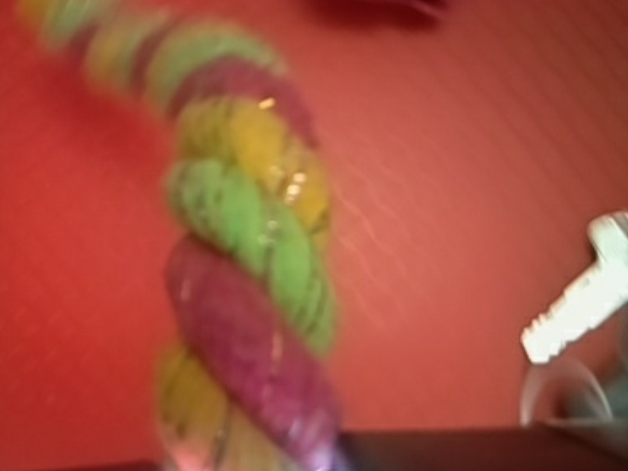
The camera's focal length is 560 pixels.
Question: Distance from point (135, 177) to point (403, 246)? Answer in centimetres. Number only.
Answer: 8.3

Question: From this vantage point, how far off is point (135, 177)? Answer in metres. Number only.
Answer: 0.163

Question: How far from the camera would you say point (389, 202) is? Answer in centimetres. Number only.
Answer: 17.3

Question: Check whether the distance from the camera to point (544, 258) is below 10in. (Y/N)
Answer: Y

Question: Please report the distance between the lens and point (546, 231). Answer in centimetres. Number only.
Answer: 17.9

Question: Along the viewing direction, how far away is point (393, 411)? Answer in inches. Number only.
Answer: 6.7

